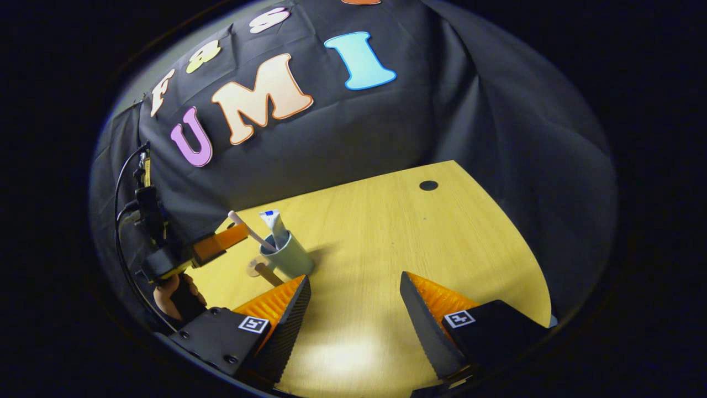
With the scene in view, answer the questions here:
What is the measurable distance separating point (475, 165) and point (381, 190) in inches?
17.08

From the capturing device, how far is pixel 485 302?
0.570 feet

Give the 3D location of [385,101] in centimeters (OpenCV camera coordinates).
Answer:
(10.3, -38.4, 49.6)

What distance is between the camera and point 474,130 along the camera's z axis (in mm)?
522

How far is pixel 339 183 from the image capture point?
67.9cm

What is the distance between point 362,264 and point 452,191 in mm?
324

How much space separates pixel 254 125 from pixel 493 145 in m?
0.952

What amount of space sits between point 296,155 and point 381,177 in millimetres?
326

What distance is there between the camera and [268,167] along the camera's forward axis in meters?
0.629

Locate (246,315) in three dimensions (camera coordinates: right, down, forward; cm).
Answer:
(-6.2, 7.3, 6.8)

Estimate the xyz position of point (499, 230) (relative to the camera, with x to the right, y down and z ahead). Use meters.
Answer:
(0.300, 0.062, 0.274)

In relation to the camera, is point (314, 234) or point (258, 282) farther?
point (314, 234)

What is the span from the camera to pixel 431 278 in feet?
0.838

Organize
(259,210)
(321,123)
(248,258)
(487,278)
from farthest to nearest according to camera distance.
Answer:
(259,210) > (321,123) > (248,258) > (487,278)

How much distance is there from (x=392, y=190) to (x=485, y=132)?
19.43 inches

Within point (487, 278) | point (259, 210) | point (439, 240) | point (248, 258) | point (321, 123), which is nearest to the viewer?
point (487, 278)

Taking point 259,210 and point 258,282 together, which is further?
point 259,210

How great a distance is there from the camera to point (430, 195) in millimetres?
452

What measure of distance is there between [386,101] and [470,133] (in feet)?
1.159

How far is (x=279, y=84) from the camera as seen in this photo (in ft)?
1.470

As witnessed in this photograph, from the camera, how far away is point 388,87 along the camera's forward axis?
0.463 m

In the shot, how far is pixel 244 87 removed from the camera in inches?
16.79
